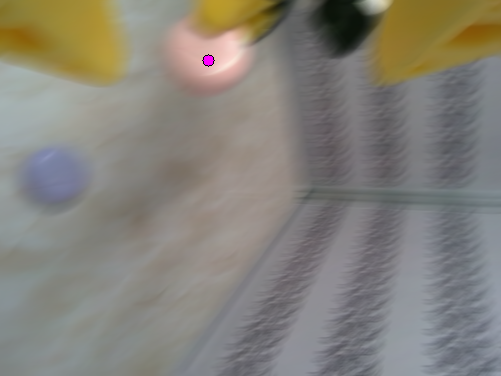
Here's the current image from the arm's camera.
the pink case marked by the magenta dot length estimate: 46 mm
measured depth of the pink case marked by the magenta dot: 175 mm
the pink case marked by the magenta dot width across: 33 mm
